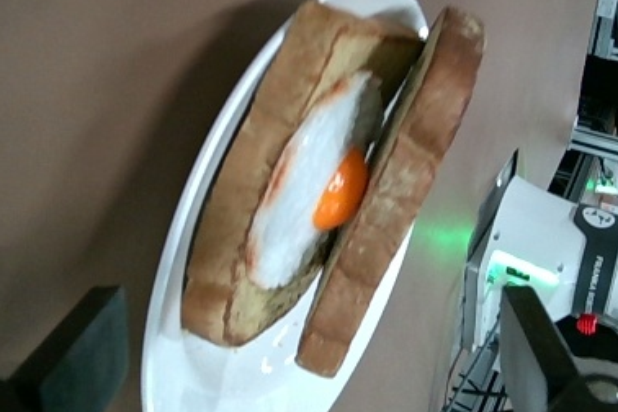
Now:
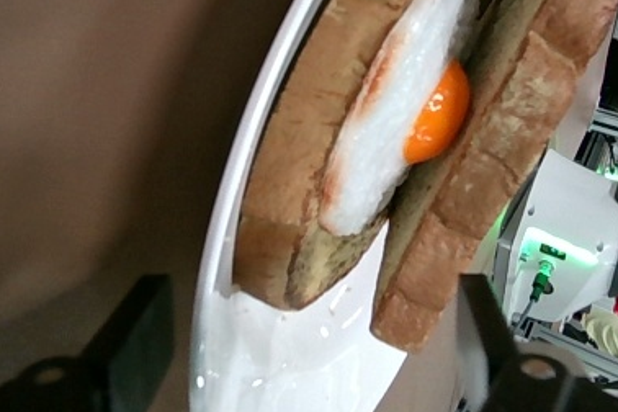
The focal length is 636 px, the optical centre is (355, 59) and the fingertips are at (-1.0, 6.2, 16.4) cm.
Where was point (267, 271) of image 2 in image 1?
[208, 319]
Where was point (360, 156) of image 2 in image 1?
[273, 232]
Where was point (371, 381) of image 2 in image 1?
[316, 401]
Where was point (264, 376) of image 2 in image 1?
[215, 402]
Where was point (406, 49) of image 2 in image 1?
[299, 156]
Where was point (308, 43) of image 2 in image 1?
[230, 150]
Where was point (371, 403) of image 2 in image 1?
out of view
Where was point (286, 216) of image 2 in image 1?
[220, 278]
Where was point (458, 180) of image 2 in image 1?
[353, 245]
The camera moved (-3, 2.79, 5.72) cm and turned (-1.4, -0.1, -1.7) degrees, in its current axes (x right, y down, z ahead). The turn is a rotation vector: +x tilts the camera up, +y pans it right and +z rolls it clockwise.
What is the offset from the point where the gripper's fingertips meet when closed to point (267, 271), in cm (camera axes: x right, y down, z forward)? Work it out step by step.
In image 1: (208, 319)
Lens distortion: small
Without the rotation = (208, 319) rotated by (1.4, 0.1, 1.7) degrees = (203, 297)
Shift in x = 203 − 267 = -64 px
Pixels from centre = 203 − 355 = -152 px
Depth = (focal length × move right − pixels from centre × move ahead) ÷ shift = (636 × (-3) − (-152) × 5.72) ÷ (-64) = (-1908 − (-869.44)) ÷ (-64) = -1038.56 ÷ (-64) = 16.2 cm
Right of the camera = (x − centre x) × depth ÷ focal length = (267 − 355) × 16.2 ÷ 636 = -2.2 cm
Down from the camera = (y − centre y) × depth ÷ focal length = (271 − 59) × 16.2 ÷ 636 = 5.4 cm
Offset = (right, down, depth) − fingertips = (-2.2, 5.4, 16.2) − (-1.0, 6.2, 16.4) = (-1.2, -0.8, -0.2) cm
Would the fingertips close on that exact spot? yes
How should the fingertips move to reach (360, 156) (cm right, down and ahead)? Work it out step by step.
In image 1: (273, 232)
Lens distortion: small
Without the rotation = (273, 232) rotated by (1.4, 0.1, 1.7) degrees = (270, 213)
Shift in x = 270 − 360 = -90 px
Pixels from centre = 270 − 355 = -85 px
Depth = (focal length × move right − pixels from centre × move ahead) ÷ shift = (636 × (-3) − (-85) × 5.72) ÷ (-90) = (-1908 − (-486.2)) ÷ (-90) = -1421.8 ÷ (-90) = 15.8 cm
Right of the camera = (x − centre x) × depth ÷ focal length = (360 − 355) × 15.8 ÷ 636 = 0.1 cm
Down from the camera = (y − centre y) × depth ÷ focal length = (156 − 59) × 15.8 ÷ 636 = 2.4 cm
Offset = (right, down, depth) − fingertips = (0.1, 2.4, 15.8) − (-1.0, 6.2, 16.4) = (1.1, -3.8, -0.6) cm
Would the fingertips close on that exact spot? no
